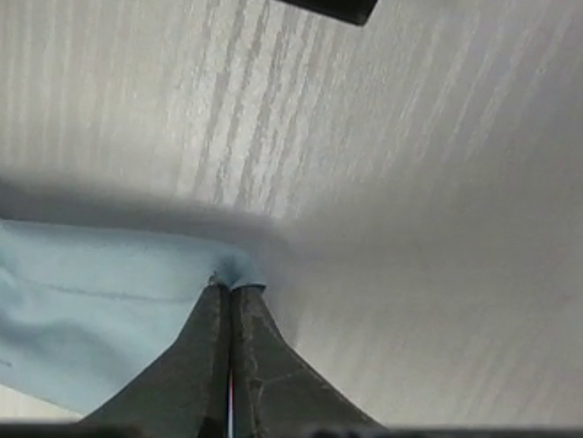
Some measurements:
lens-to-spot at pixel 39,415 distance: 8 inches
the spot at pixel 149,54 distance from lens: 6 inches
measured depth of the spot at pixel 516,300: 6 inches
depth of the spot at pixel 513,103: 5 inches
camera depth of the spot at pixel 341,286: 6 inches
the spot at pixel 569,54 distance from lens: 5 inches
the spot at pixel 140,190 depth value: 6 inches
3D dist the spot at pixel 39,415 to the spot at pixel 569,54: 7 inches
